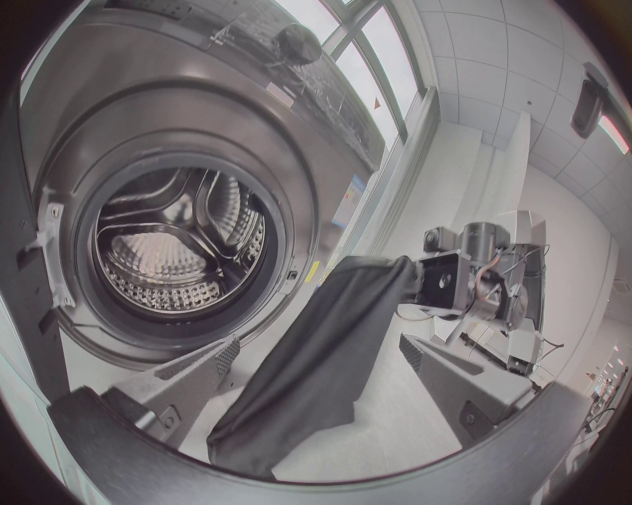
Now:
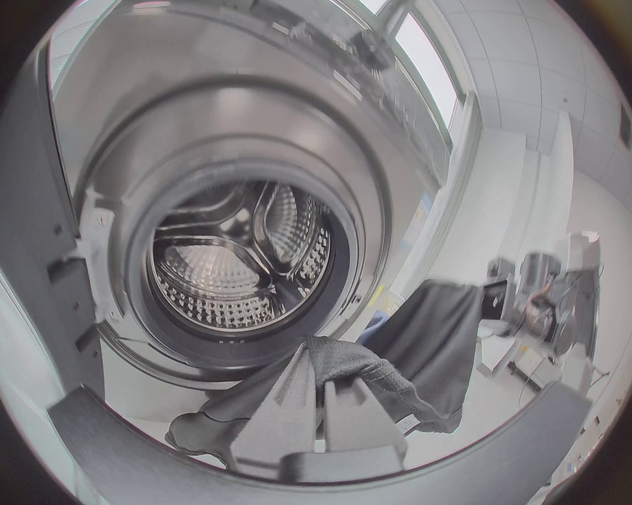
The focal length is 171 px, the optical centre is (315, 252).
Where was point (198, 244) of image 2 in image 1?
[144, 231]
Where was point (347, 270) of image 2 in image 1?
[277, 249]
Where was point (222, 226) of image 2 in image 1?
[165, 212]
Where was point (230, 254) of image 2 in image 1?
[176, 240]
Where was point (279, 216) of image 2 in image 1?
[225, 202]
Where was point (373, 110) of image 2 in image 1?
[294, 100]
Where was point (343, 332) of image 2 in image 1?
[285, 306]
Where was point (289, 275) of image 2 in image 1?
[235, 258]
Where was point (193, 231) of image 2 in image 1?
[138, 219]
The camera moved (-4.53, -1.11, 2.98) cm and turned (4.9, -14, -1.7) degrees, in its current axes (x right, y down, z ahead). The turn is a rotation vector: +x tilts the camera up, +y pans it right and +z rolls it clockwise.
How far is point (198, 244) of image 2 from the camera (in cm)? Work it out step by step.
In image 1: (144, 231)
Lens distortion: too large to triangulate
Depth by eye ≈ 40.3 cm
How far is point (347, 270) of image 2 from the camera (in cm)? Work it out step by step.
In image 1: (277, 249)
Lens distortion: small
With the camera's turn undone = (277, 249) rotated by (-4.9, 14, 1.7) degrees = (319, 263)
Disparity in x = 319 − 347 = -28 px
Pixels from centre = 319 − 315 = 4 px
Depth = (focal length × move right − pixels from centre × move ahead) ÷ disparity = (171 × (-4.53) − 4 × 2.98) ÷ (-28) = (-774.63 − 11.92) ÷ (-28) = -786.55 ÷ (-28) = 28.1 cm
